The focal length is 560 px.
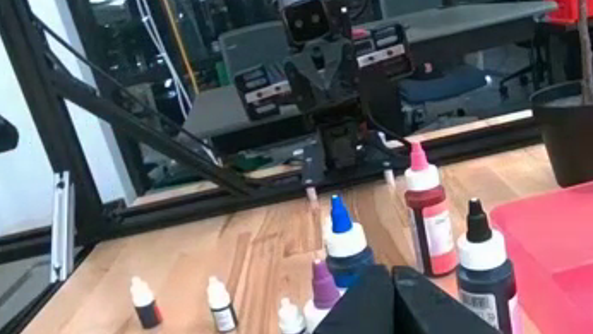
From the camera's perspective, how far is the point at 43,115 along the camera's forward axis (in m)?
0.765

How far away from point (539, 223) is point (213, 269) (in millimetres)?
324

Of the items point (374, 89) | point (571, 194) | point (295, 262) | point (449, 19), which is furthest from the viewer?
point (449, 19)

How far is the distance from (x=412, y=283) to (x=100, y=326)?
1.597 ft

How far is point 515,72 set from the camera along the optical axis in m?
3.357

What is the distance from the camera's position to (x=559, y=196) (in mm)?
414

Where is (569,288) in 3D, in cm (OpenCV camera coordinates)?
(20.2, 9.0, 39.0)

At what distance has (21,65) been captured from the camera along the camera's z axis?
746 millimetres

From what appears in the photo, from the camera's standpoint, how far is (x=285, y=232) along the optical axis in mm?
625

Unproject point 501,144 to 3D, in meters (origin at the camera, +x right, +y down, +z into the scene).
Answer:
(0.279, -0.030, 0.735)

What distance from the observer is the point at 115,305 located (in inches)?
21.84

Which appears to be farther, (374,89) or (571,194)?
(374,89)

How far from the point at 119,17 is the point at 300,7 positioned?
10.750 feet

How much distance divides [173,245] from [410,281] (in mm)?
611

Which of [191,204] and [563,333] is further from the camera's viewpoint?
[191,204]

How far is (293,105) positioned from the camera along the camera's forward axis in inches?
24.63

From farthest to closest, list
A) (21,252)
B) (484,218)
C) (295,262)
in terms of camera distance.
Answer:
(21,252)
(295,262)
(484,218)

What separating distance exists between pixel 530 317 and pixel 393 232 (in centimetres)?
19.6

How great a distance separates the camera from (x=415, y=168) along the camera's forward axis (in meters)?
0.464

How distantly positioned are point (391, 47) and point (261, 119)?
157 millimetres

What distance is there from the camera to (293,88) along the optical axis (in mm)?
559

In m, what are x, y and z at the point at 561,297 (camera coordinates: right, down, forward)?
(0.154, 0.076, 0.308)

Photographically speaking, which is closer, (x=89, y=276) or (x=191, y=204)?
(x=89, y=276)
